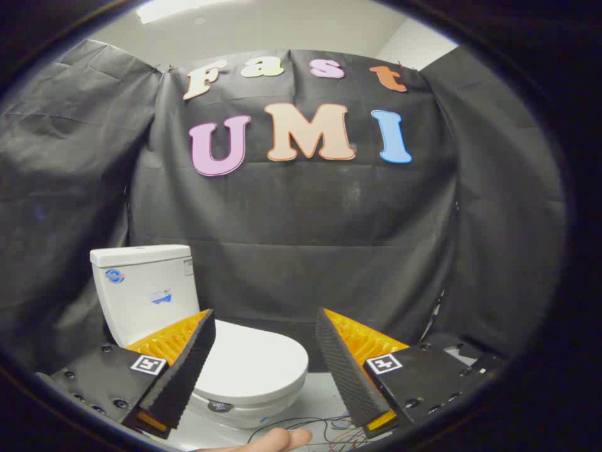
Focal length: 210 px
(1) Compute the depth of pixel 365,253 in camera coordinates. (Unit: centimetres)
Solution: 83.7 cm
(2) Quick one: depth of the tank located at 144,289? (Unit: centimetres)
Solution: 43.0 cm
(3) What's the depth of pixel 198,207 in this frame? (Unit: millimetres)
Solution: 801 mm
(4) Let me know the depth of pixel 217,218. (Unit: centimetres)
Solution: 80.6 cm
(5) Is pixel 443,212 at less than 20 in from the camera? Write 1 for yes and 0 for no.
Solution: 0
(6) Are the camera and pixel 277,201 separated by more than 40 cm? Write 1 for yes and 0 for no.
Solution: 1
